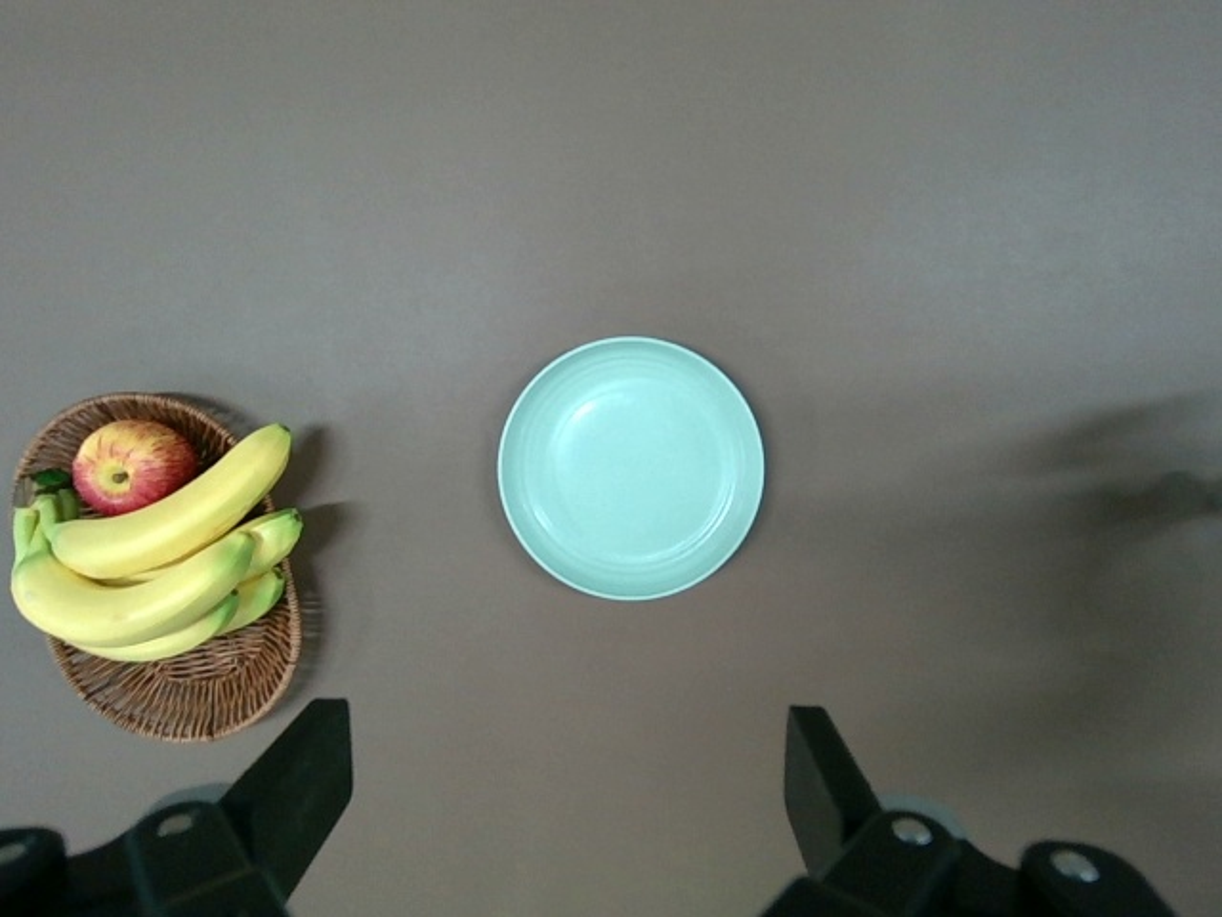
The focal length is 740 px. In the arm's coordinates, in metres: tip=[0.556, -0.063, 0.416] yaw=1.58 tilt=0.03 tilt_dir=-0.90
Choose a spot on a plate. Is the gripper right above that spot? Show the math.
Plate: at (631, 463)
Going straight down, the gripper lands at: (617, 490)
Gap right in the image: about 0.010 m
Gap up in the image: about 0.021 m
Image right, in the arm's axes = (cos(yaw), sin(yaw)) = (cos(1.58), sin(1.58)) = (-0.009, 1.000)
Image up, in the arm's axes = (-sin(yaw), cos(yaw)) = (-1.000, -0.009)
Move = gap right * image right + gap up * image up = 0.010 * (-0.009, 1.000) + 0.021 * (-1.000, -0.009) = (-0.021, 0.010) m
Target = tip + move = (0.556, -0.063) + (-0.021, 0.010) = (0.535, -0.053) m
Distance to move = sqrt((-0.021)^2 + 0.010^2) = 0.023 m
Lined up (within 0.02 m)? 0.023 >= 0.02, so no
